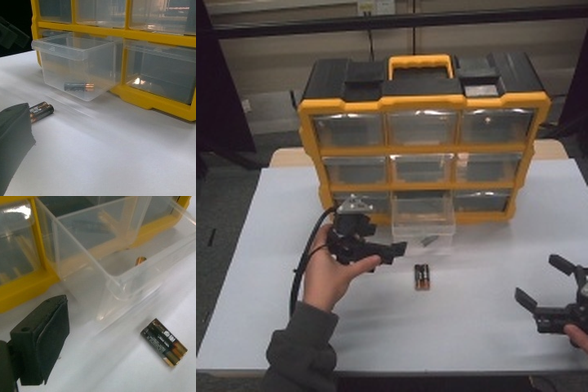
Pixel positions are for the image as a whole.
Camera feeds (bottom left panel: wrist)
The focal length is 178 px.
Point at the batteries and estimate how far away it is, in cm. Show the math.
Pixel: (165, 348)
Endpoints: (147, 325), (180, 360)
Size in the image = √((180 − 147)² + (360 − 325)²) = 48 px
True size ≈ 5.0 cm
Distance = focal length × true size ÷ size in the image = 178 × 5.0 ÷ 48 = 18.5 cm
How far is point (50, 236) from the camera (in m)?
0.15
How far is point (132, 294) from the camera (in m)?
0.12
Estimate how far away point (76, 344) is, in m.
0.18
